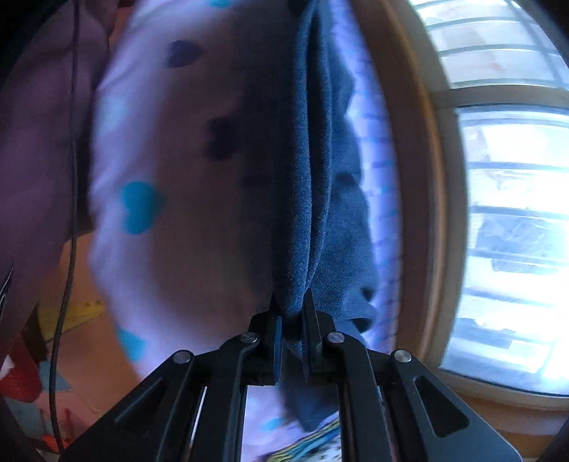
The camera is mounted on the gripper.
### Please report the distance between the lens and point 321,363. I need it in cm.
6.6 centimetres.

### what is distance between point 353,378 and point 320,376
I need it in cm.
1.5 centimetres.

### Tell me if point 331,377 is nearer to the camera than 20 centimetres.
Yes.

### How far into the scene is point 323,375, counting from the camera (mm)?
63 millimetres.

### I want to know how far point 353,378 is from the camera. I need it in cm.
5.2 centimetres.

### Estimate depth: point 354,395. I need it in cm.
4.6 centimetres.

